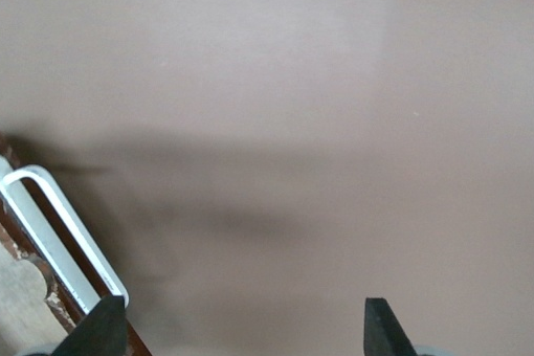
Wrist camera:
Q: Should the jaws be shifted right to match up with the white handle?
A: No
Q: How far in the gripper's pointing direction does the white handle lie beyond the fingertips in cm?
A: 17.9cm
